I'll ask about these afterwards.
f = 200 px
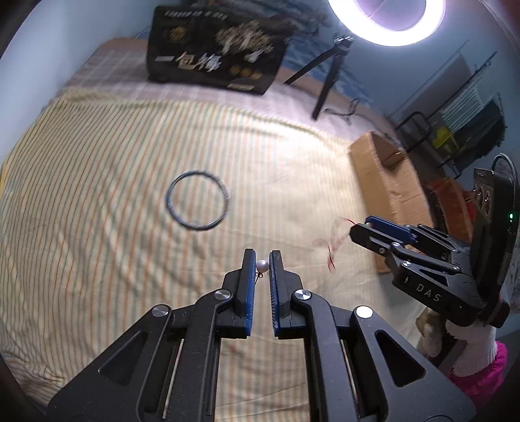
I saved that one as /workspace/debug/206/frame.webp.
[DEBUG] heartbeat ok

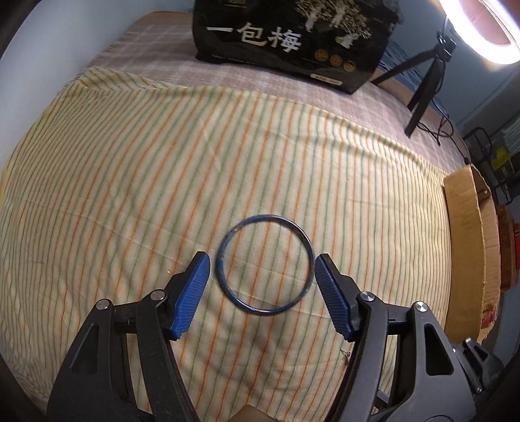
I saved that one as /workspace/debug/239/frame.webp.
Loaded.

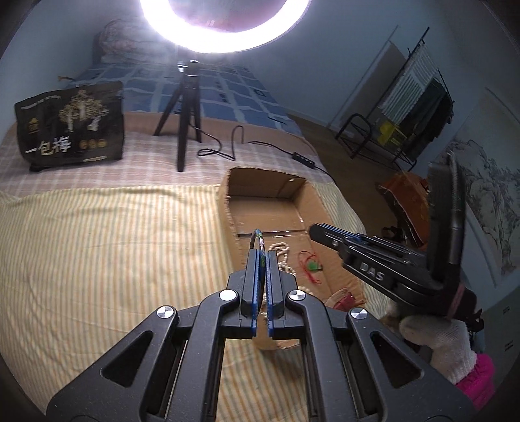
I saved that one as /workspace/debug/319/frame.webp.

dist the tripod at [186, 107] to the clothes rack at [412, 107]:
2379 mm
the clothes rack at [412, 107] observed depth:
1538 mm
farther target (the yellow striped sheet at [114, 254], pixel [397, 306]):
The yellow striped sheet at [114, 254]
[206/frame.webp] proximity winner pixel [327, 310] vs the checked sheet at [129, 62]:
Pixel [327, 310]
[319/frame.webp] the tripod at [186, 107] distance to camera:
302 mm
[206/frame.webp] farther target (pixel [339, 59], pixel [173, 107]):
Pixel [339, 59]
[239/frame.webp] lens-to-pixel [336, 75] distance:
209 mm
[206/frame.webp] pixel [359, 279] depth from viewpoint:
253 mm
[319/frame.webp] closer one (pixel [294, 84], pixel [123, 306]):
Pixel [123, 306]
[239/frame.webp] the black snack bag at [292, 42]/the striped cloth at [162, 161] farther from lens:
The black snack bag
